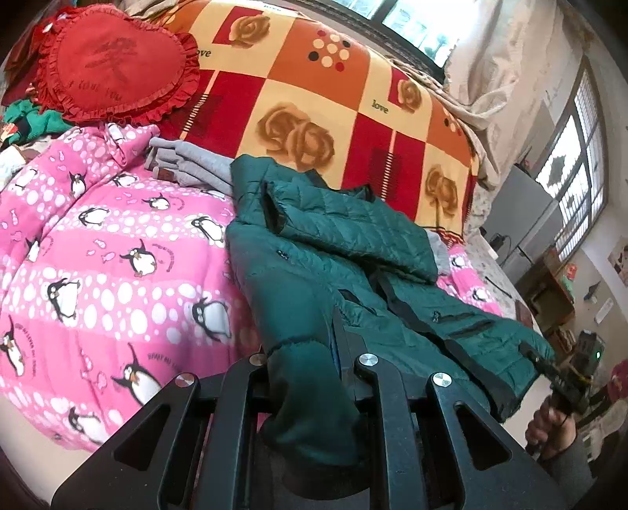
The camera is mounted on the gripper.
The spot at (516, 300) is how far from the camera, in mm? 627
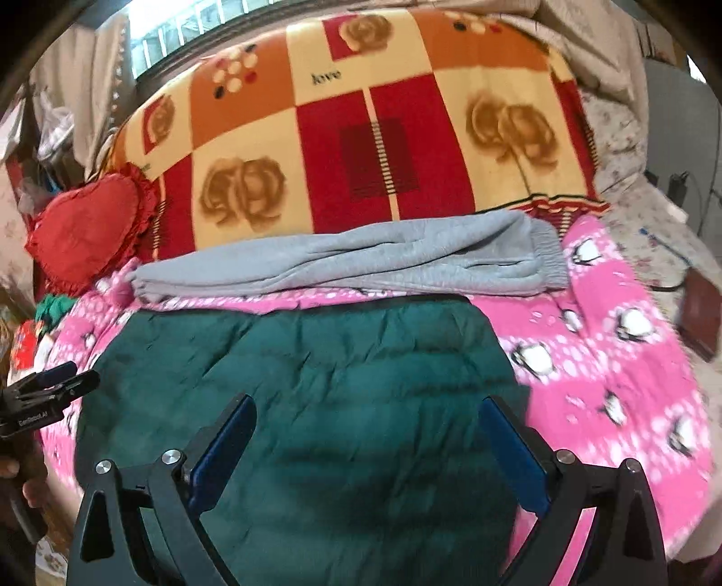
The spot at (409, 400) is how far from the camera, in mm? 206
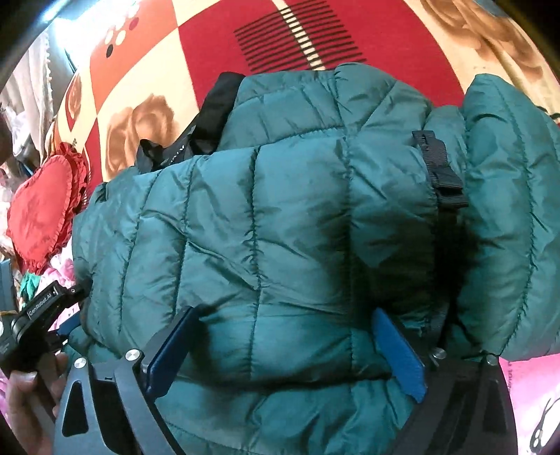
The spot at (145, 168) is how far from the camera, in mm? 208
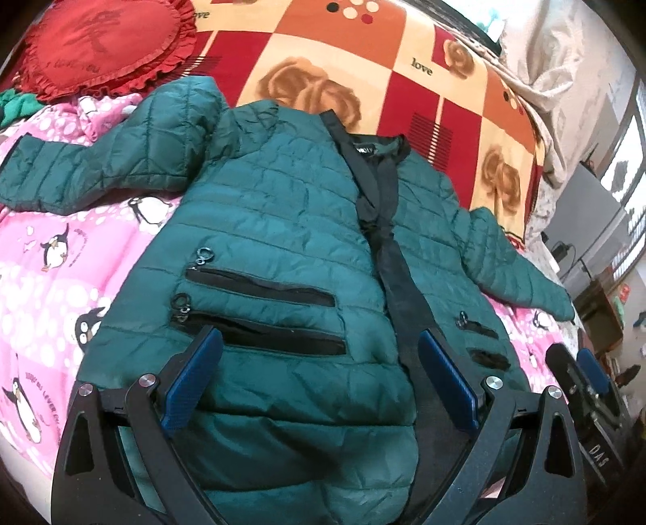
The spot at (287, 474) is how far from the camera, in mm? 90
